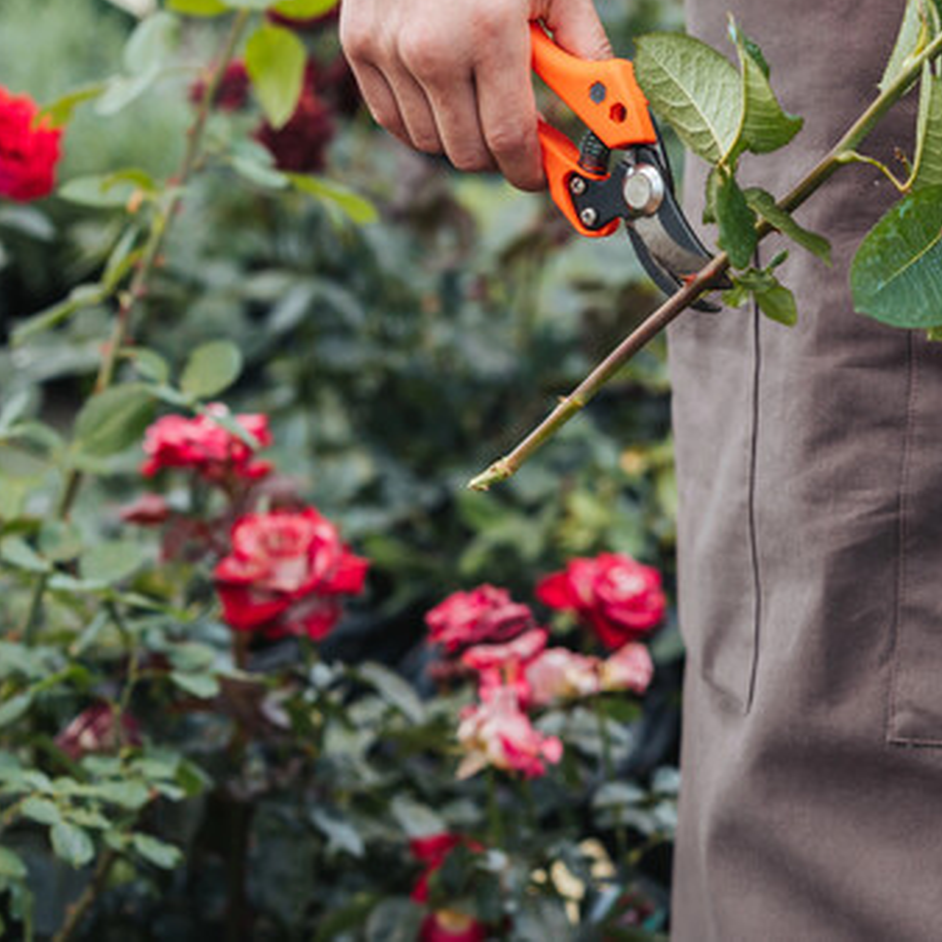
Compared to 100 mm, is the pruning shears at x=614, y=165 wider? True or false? false
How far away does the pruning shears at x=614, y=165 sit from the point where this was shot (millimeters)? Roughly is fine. approx. 986 mm
